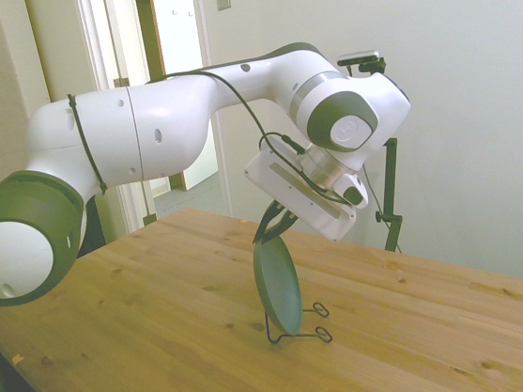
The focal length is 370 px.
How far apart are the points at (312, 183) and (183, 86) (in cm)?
26.8
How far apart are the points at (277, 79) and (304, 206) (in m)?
0.212
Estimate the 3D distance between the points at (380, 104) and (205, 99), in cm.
23.7
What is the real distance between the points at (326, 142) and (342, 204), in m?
0.144
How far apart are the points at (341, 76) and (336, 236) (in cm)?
26.6
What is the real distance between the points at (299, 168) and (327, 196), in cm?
6.1
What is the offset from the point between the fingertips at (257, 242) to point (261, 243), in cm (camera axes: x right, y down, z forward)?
0.6, 0.1, -1.3
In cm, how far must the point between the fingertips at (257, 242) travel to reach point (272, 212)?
7.3
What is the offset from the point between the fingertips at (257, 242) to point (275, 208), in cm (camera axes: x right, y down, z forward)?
2.8, -6.6, -4.2
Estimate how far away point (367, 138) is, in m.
0.496
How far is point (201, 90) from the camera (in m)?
0.430
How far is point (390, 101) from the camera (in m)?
0.497
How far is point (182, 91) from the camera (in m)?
0.401
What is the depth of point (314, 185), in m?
0.576
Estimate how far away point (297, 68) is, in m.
0.503
